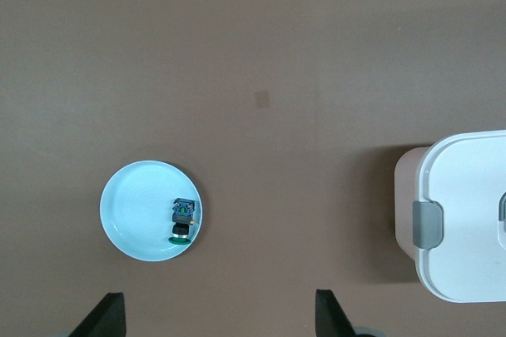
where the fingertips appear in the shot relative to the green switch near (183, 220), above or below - below
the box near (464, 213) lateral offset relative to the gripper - right by 31 cm
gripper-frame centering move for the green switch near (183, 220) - left by 9 cm, then down by 5 cm
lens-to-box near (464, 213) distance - 43 cm
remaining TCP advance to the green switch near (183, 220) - 40 cm
